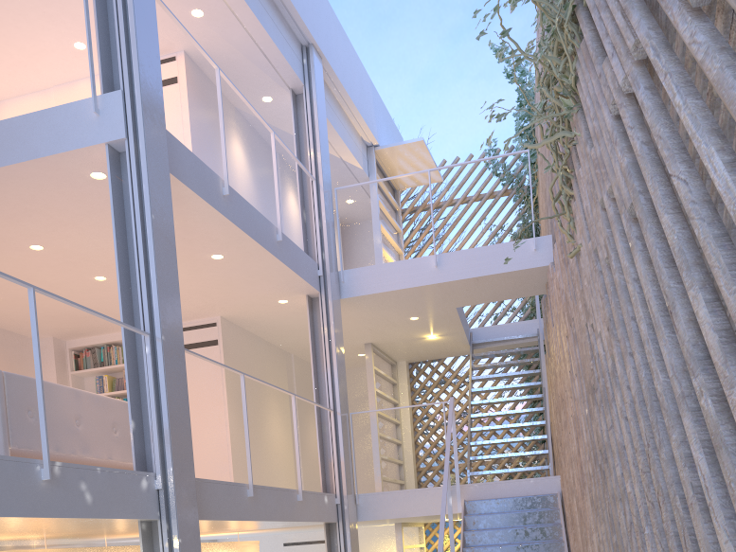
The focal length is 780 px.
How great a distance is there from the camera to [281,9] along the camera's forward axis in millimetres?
4959

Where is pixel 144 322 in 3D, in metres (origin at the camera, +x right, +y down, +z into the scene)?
(-0.79, 0.17, 2.92)

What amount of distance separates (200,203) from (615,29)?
7.43 feet

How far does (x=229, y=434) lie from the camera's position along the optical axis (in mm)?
4859

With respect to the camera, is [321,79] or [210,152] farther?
[321,79]

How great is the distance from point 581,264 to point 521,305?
13.5 feet

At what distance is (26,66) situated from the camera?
488 cm

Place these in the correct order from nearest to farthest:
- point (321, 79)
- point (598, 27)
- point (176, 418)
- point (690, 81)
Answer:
point (690, 81)
point (598, 27)
point (176, 418)
point (321, 79)

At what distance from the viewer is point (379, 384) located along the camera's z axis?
609 centimetres

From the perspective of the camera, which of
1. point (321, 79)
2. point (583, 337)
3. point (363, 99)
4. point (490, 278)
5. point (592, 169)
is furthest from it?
point (363, 99)

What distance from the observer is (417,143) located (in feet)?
20.6

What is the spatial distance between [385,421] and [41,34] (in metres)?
3.15

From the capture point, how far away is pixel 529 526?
388 centimetres

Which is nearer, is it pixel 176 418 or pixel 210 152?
pixel 176 418

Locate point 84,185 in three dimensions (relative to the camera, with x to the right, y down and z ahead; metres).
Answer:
(-1.09, -0.31, 3.42)

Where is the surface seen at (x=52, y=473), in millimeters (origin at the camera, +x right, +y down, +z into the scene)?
(-914, 546, 2246)

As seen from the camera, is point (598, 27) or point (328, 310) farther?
point (328, 310)

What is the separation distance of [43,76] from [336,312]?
6.46 feet

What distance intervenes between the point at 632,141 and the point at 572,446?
6.40 ft

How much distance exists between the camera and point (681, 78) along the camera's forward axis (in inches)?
44.8

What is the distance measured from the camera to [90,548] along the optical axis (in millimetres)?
3493

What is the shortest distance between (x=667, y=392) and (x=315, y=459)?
5.14 m

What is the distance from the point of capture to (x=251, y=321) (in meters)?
5.24
